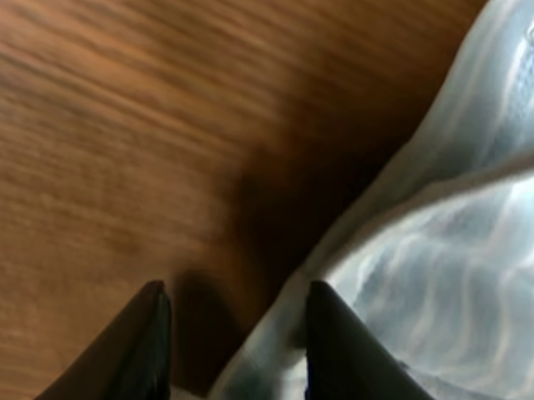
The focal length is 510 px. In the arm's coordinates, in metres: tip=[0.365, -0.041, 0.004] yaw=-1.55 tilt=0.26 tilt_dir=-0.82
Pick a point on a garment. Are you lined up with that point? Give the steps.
Garment: pixel (531, 258)
Where the gripper would land: (223, 260)
Offset right in the image ≈ 0.075 m
Offset up in the image ≈ -0.006 m
Image right, in the arm's axes = (cos(yaw), sin(yaw)) = (cos(-1.55), sin(-1.55)) = (0.021, -1.000)
Image up, in the arm's axes = (-sin(yaw), cos(yaw)) = (1.000, 0.021)
Move = offset right × image right + offset up × image up = 0.075 × (0.021, -1.000) + (-0.006) × (1.000, 0.021) = (-0.004, -0.075) m
Goal = tip + move = (0.365, -0.041) + (-0.004, -0.075) = (0.361, -0.116) m
Length of the move = √((-0.004)² + (-0.075)²) = 0.075 m
Lined up (within 0.02 m)? 0.075 ≥ 0.02, so no
